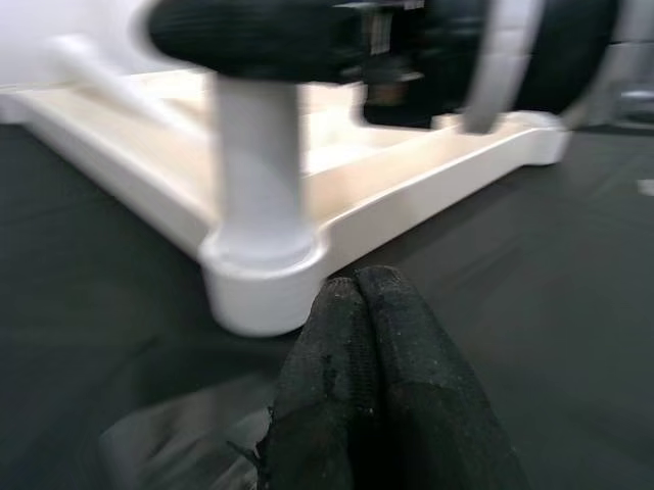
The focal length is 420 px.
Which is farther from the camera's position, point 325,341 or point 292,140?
point 292,140

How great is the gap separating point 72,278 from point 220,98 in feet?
0.472

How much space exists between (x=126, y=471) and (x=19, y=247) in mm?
184

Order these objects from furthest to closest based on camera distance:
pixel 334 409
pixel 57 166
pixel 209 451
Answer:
pixel 57 166 > pixel 209 451 > pixel 334 409

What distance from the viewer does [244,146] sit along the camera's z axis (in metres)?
0.159

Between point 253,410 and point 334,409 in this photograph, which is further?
point 253,410

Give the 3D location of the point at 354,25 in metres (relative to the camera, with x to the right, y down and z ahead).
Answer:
(0.007, -0.064, 0.120)

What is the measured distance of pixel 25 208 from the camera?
29.5 cm

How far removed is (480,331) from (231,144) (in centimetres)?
14.6

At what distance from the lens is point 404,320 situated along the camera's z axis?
0.236ft

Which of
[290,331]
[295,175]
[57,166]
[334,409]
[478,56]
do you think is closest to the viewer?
[334,409]

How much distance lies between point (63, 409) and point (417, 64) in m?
0.175

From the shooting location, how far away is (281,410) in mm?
64

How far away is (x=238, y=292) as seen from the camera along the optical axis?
183mm

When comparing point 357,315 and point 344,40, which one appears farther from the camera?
point 344,40

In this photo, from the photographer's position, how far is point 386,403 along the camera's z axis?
61 mm

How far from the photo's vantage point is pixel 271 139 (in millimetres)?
158

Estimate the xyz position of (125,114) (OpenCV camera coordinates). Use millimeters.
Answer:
(-190, -122, 382)

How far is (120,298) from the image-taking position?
0.213 metres

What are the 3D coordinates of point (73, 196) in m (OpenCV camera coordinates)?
(-0.194, -0.038, 0.311)

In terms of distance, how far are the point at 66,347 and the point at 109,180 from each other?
164 mm

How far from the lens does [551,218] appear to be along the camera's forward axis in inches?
12.45

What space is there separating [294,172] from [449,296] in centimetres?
11.4
